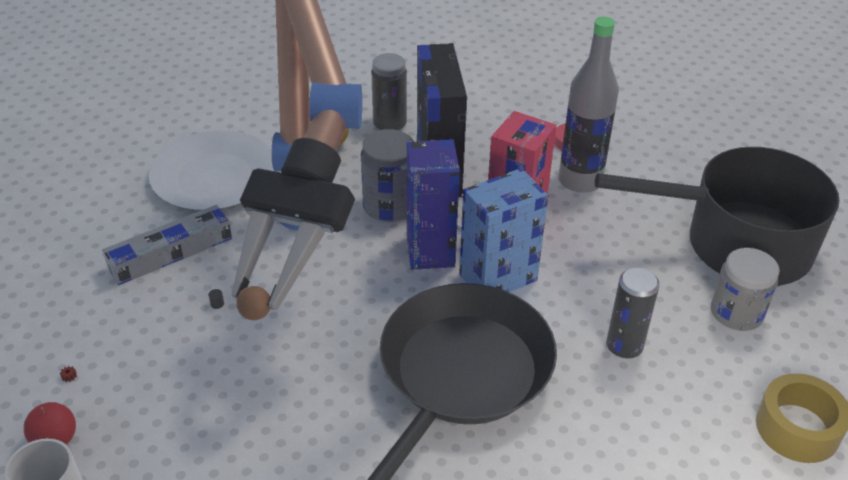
What's the range from the camera to the spot at (x=131, y=218)? Roughly is fine. 1.5m.
So how far away from us is the bottle seen at (x=590, y=114) in this picture? Roughly is fine. 1.5m.
Estimate depth: the box seen at (x=167, y=244). Roughly is fine. 1.4m.
Assess if the spot at (x=192, y=98) is at a larger distance from the camera than the pan seen at (x=463, y=359). Yes.
Estimate depth: the can seen at (x=632, y=312). Roughly is fine. 1.3m.
